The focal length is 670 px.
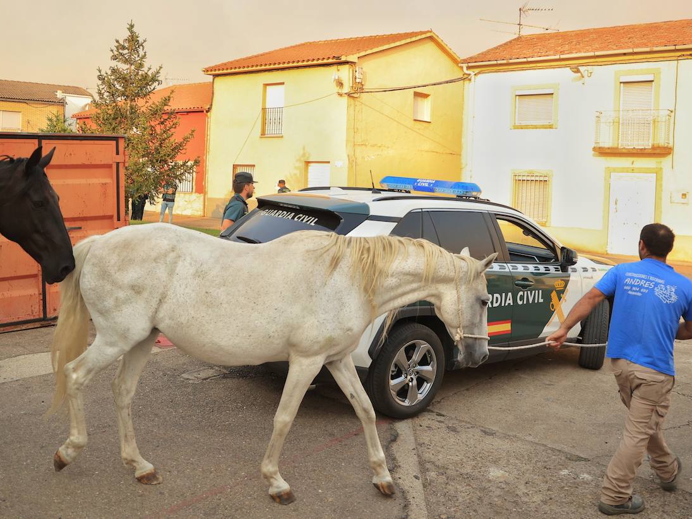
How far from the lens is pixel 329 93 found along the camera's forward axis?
940 inches

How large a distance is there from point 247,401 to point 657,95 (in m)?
19.6

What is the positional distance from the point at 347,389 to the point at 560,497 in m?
1.46

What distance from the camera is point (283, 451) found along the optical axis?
15.1 feet

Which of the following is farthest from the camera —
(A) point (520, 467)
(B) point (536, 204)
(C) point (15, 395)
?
(B) point (536, 204)

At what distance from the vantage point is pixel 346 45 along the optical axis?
26.0 metres

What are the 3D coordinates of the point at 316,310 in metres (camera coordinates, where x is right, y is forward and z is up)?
(-0.17, 3.83, -0.29)

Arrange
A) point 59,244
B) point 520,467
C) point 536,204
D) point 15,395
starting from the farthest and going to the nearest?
point 536,204, point 15,395, point 520,467, point 59,244

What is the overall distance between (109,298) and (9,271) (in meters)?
4.55

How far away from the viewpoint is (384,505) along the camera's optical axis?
3.90m

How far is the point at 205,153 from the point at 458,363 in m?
24.6

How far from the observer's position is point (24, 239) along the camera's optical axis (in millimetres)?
3875

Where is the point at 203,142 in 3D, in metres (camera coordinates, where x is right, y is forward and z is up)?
(-6.02, 28.06, 4.95)

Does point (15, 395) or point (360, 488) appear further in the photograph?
point (15, 395)

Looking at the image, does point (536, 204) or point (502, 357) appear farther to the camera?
point (536, 204)

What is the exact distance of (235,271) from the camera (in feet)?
12.6

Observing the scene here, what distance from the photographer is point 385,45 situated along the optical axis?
78.8ft

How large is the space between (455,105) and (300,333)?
25065 mm

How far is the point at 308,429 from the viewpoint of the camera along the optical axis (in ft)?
16.7

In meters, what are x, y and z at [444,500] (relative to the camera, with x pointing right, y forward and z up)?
(0.59, 4.03, -1.44)

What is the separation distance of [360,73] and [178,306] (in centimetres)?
2088

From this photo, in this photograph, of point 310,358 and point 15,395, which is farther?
point 15,395

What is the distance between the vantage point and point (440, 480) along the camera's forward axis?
4304 mm
